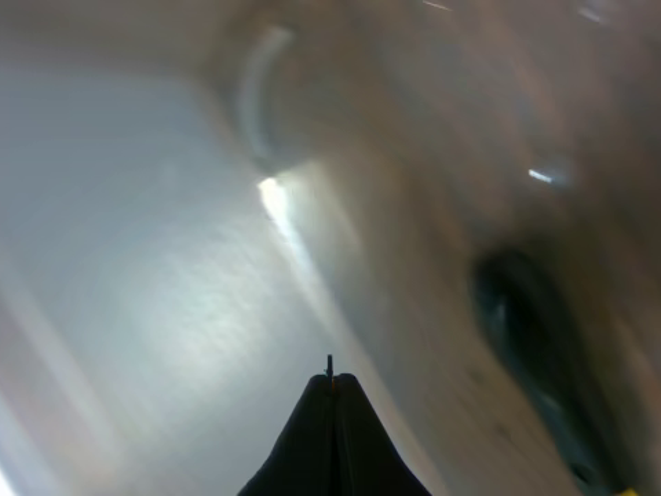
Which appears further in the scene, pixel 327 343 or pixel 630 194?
pixel 327 343

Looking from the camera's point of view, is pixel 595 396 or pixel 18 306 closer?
pixel 595 396

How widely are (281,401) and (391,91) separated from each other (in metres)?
0.116

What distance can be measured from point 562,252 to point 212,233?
11.3 cm

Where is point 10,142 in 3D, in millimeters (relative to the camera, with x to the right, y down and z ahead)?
(-125, -41, 173)

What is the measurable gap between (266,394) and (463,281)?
0.085m

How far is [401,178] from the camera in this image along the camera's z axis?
0.136 meters

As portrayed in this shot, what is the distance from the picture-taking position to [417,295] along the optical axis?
5.64 inches

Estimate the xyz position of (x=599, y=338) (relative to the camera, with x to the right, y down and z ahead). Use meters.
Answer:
(0.080, 0.027, 0.132)

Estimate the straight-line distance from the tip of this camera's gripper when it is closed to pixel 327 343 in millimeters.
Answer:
62

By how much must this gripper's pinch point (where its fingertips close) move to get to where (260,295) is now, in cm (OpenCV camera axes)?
(-2.4, -1.8, 6.4)

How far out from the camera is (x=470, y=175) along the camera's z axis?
13.0 cm

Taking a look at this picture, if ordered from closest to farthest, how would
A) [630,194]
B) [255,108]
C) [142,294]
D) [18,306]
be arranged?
[630,194], [255,108], [142,294], [18,306]

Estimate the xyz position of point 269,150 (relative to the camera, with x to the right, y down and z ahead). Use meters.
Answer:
(-0.020, -0.032, 0.145)

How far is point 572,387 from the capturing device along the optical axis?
0.137m

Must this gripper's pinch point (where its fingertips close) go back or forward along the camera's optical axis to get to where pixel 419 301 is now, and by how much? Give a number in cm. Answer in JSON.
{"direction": "forward", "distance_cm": 4.9}

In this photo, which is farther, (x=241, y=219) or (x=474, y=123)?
(x=241, y=219)

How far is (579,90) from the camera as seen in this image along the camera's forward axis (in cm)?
11.7

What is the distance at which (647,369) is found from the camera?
13.0cm

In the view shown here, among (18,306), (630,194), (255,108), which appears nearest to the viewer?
(630,194)

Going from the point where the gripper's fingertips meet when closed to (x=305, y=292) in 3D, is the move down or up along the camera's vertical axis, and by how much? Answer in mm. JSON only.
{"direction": "up", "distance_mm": 19}

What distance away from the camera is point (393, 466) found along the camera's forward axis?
6.1cm

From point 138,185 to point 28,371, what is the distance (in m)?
0.112

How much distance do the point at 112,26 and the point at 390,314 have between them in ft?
0.440

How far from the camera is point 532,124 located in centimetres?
12.3

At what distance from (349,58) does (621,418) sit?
137mm

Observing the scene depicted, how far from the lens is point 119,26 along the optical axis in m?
0.148
